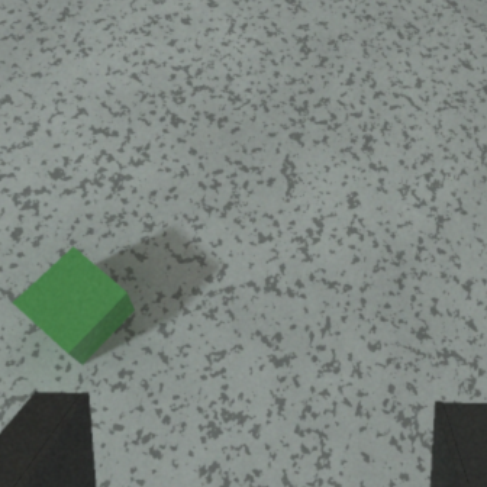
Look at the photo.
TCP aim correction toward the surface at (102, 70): 11.2 cm to the left, 5.2 cm up
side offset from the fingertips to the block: 8.8 cm to the left
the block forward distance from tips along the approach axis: 12.4 cm
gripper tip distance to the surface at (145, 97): 24.3 cm
